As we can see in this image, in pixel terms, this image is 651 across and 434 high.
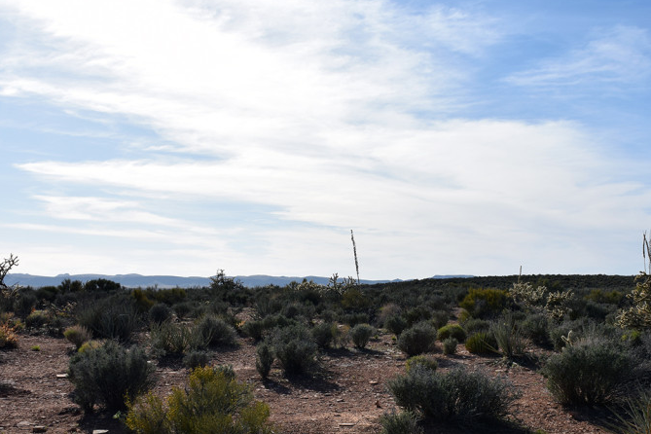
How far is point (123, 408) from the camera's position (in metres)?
8.38

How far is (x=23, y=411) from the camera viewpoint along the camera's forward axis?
8486 millimetres

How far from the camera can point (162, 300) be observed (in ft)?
83.8

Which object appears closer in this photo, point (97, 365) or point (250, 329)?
point (97, 365)

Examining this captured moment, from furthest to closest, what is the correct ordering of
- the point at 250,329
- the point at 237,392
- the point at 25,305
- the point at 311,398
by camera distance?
the point at 25,305 > the point at 250,329 > the point at 311,398 > the point at 237,392

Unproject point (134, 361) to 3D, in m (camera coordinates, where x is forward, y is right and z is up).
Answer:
(8.53, -2.72, -2.09)

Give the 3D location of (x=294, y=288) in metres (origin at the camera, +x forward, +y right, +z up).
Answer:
(27.92, -1.45, -3.46)

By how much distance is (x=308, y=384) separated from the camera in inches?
413

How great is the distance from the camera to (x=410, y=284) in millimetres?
40753

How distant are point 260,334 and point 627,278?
37.0m

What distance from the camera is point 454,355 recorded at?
502 inches

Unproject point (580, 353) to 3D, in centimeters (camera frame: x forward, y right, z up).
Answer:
(798, 364, -196)

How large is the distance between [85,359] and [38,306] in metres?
16.7

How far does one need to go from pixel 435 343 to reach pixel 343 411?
6136 millimetres

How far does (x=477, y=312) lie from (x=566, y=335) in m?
6.50

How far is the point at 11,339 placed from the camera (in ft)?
45.0

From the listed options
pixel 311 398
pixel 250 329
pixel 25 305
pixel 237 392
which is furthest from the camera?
pixel 25 305

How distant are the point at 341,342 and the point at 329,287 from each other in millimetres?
12708

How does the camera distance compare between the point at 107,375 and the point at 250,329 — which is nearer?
the point at 107,375

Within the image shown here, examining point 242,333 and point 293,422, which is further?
point 242,333

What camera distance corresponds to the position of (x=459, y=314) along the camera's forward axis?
19718 mm

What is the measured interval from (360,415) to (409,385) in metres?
0.90

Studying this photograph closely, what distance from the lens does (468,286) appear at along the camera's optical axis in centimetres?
3378
